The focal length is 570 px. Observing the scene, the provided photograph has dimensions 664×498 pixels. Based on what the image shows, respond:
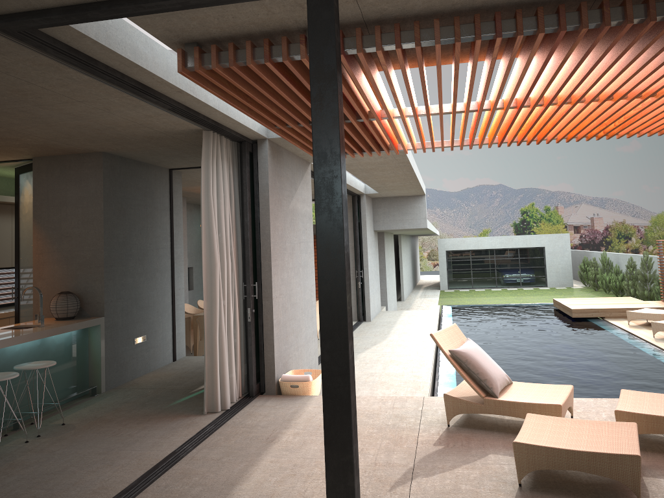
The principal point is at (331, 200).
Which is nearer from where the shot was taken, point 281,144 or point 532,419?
point 532,419

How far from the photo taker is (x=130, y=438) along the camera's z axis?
5161 millimetres

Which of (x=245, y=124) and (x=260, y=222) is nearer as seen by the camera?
(x=245, y=124)

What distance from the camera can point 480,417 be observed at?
5420 mm

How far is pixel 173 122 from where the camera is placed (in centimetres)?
573

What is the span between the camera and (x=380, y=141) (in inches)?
245

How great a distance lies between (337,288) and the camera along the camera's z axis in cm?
244

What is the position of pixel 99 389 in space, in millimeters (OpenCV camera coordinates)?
(-2797, 2267, 6893)

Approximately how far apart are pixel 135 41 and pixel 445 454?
385cm

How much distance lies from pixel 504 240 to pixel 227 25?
95.6 feet

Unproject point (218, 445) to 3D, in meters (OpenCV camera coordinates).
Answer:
(-0.98, 2.11, 4.95)

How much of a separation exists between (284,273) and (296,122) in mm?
2476

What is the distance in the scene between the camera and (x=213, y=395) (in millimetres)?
5878

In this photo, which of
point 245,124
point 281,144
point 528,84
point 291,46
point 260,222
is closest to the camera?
point 291,46

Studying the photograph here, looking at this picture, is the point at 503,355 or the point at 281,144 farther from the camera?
the point at 503,355

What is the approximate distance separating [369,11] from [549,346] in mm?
8862

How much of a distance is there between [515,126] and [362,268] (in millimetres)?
9163

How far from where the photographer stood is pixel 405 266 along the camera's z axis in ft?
89.8

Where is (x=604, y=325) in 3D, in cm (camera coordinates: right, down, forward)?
(594, 271, 1252)

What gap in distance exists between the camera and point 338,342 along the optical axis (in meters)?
2.42

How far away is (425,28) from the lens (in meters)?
3.28

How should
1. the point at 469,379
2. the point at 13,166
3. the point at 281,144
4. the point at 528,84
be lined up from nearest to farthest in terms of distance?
1. the point at 528,84
2. the point at 469,379
3. the point at 281,144
4. the point at 13,166

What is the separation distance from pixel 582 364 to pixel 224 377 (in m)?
5.78
